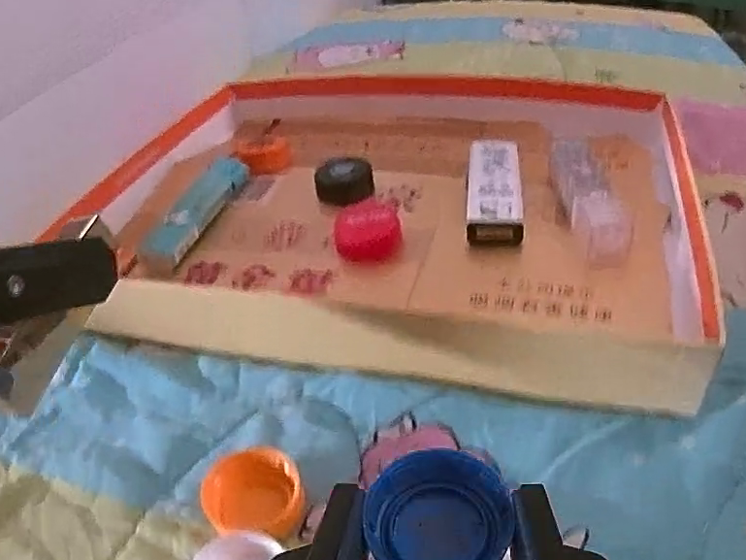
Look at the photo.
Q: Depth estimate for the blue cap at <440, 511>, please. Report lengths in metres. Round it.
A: roughly 0.12 metres
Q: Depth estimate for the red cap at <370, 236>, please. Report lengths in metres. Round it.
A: roughly 0.25 metres
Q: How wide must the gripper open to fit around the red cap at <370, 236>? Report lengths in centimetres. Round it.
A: roughly 3 centimetres
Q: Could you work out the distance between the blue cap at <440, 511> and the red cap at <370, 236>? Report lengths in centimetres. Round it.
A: roughly 16 centimetres
